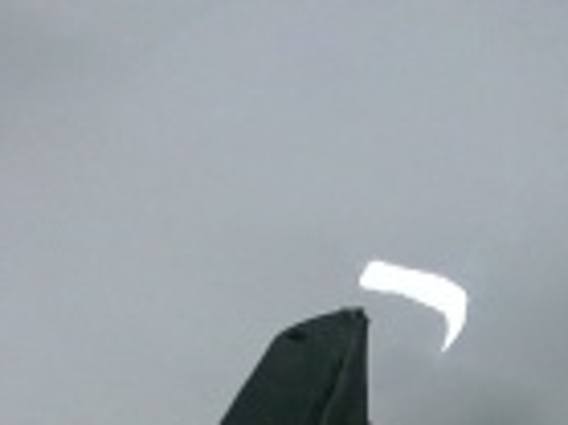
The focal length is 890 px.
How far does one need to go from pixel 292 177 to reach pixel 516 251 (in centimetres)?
6.0

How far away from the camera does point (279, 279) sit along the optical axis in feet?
0.555

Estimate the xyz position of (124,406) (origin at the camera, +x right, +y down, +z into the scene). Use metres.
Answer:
(-0.028, 0.035, 0.167)

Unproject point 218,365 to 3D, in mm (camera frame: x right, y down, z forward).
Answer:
(-11, 27, 161)

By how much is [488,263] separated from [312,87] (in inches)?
2.68

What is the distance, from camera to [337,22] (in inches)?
7.78

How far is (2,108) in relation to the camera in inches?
8.82

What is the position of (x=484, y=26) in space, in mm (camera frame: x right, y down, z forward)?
(39, -36, 173)

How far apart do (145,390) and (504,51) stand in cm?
9.1

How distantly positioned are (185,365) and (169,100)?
69 millimetres

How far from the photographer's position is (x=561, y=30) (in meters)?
0.160

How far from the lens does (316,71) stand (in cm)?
19.5

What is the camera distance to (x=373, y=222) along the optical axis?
16.6cm

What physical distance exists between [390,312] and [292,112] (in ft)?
0.201

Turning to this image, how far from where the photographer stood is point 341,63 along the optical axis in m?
0.192

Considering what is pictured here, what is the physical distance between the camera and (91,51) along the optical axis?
0.226 m

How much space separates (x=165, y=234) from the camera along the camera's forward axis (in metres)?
0.191

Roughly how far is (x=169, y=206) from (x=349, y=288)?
0.052m
